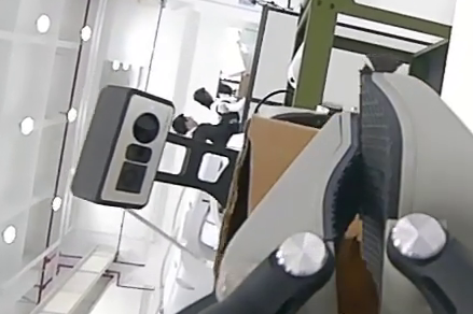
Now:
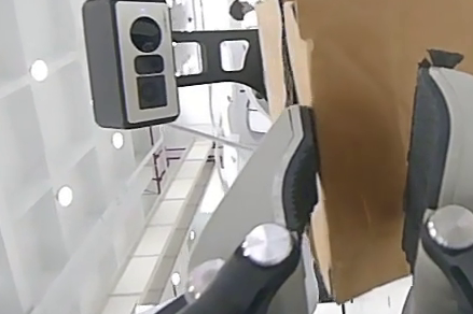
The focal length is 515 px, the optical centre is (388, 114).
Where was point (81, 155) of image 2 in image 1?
out of view
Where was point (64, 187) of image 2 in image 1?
out of view
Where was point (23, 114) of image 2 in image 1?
out of view
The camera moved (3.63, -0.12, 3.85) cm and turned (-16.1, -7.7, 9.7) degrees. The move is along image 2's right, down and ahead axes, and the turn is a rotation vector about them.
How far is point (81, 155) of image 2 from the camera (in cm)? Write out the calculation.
In image 1: out of view, so can't triangulate
Depth by eye ≈ 589.7 cm
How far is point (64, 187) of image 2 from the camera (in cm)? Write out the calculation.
In image 1: out of view, so can't triangulate
Depth by eye ≈ 553.1 cm
